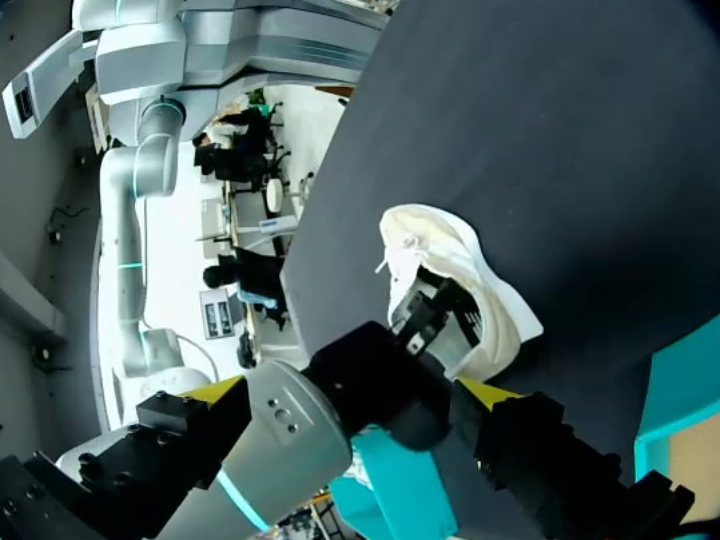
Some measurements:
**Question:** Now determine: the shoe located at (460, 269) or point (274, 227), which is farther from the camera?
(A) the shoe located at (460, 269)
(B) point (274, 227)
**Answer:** B

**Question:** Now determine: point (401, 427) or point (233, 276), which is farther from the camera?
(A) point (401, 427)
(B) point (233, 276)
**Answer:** B

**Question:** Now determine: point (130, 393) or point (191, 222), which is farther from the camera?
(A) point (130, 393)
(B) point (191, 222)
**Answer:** B

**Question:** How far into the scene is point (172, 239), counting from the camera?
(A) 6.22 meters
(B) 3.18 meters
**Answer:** B

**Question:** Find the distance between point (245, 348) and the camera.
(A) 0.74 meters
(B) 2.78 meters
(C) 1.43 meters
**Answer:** B

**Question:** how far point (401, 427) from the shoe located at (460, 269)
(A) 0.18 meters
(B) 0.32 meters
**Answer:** A

